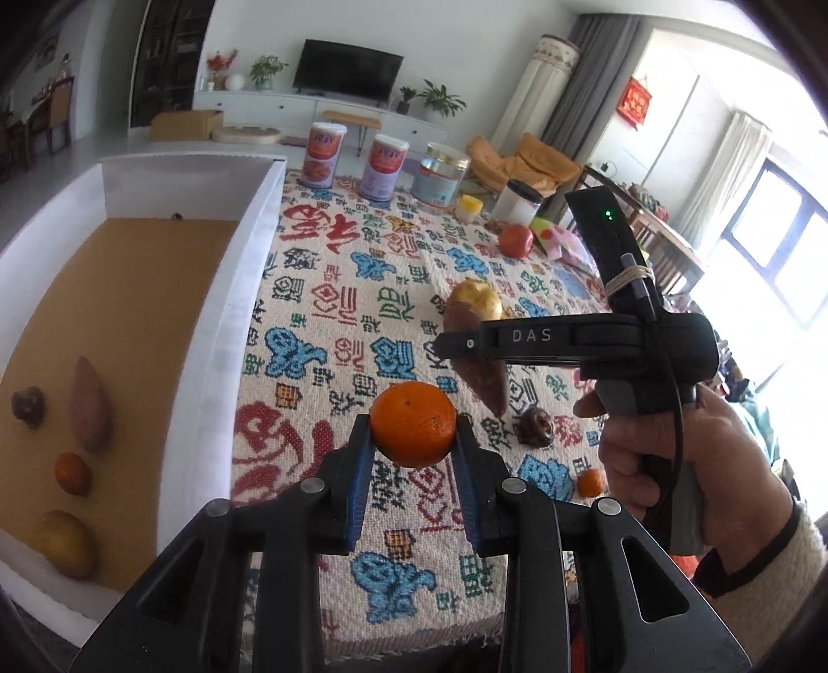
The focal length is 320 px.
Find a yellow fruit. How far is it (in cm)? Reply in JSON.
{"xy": [475, 293], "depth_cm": 35.9}
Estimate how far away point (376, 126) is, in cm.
212.7
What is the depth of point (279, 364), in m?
0.274
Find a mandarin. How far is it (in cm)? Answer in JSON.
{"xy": [412, 417], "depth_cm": 10.1}
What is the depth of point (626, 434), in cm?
13.7
